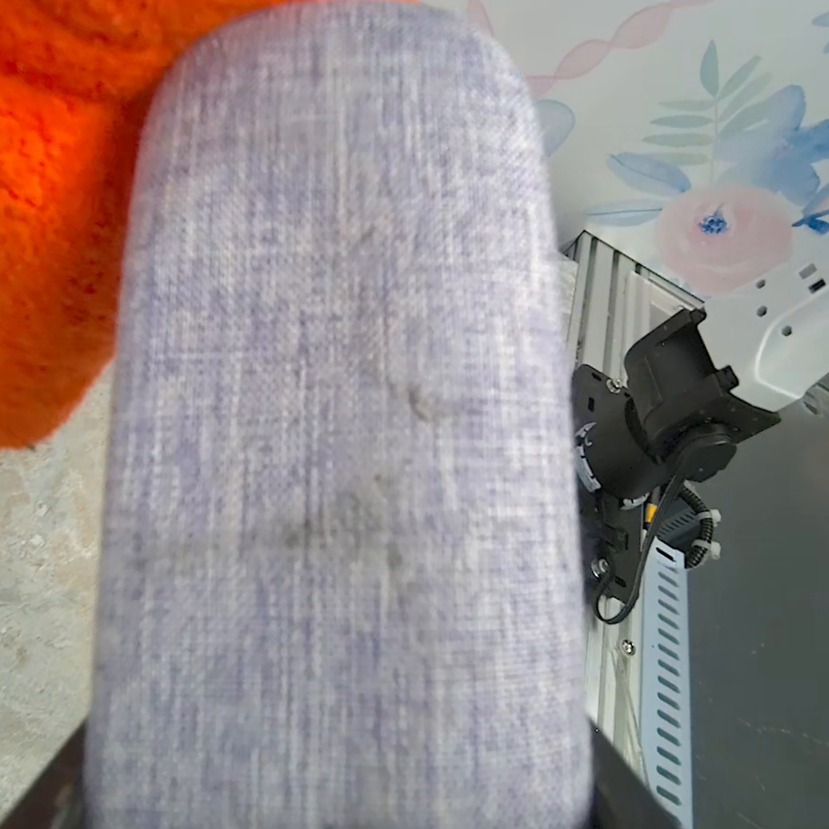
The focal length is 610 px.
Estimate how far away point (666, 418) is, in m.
0.419
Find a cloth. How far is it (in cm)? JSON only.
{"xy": [342, 722], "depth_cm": 6.2}
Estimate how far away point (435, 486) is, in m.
0.066
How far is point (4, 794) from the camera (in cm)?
27.2
